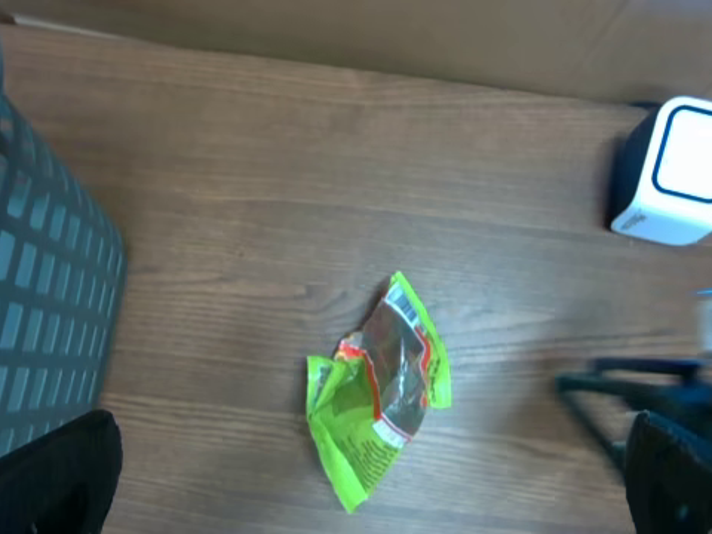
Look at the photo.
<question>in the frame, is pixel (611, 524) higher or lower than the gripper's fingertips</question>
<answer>lower</answer>
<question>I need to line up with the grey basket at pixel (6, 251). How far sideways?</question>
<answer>208 mm left</answer>
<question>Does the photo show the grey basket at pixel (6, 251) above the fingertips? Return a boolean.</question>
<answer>true</answer>
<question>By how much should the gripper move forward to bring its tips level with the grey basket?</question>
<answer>~180 mm</answer>
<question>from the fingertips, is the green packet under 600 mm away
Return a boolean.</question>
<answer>true</answer>
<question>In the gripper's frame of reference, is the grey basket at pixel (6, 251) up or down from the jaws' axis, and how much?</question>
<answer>40 mm down</answer>
